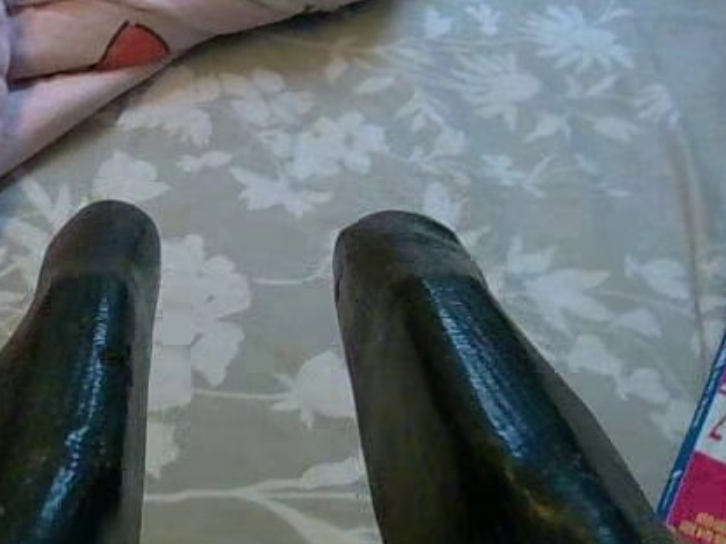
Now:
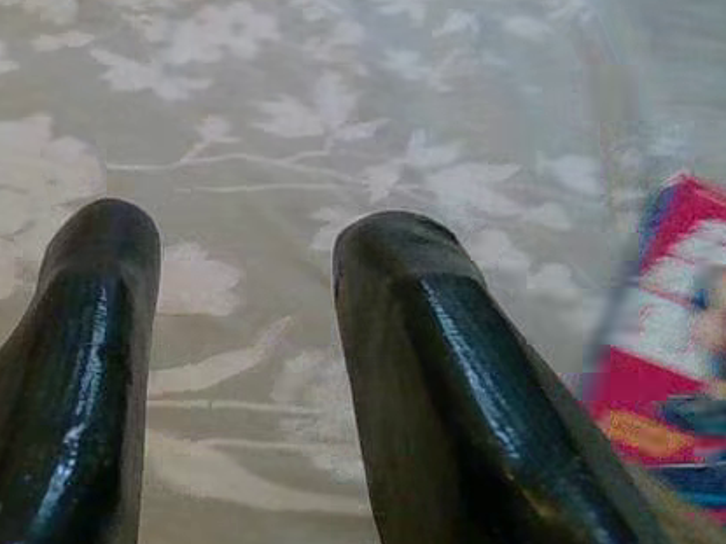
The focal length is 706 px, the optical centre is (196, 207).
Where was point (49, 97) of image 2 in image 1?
[199, 216]
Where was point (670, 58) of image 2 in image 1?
out of view
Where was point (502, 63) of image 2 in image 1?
[593, 166]
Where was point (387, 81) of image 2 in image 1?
[487, 189]
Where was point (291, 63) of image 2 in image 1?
[401, 175]
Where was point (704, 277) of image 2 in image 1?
out of view
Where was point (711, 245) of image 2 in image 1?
out of view
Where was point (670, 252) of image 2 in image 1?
out of view
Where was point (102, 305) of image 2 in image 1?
on the gripper
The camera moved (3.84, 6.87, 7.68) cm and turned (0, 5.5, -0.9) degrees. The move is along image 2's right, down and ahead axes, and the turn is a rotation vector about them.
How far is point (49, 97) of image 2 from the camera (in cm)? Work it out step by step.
In image 1: (199, 216)
Lens distortion: small
With the camera's turn undone = (199, 216) rotated by (0, -5.5, 0.9) degrees = (131, 216)
Disparity in y = 216 - 97 = 119 px
Pixels from centre = 216 - 207 = 9 px
Depth = (focal length * move down - pixels from centre * move ahead) / disparity = (706 * 6.87 - 9 * 7.68) / 119 = (4850.22 - 69.12) / 119 = 4781.1 / 119 = 40.2 cm
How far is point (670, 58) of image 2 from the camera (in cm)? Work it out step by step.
In image 1: out of view, so can't triangulate
Estimated depth ~ 48.1 cm
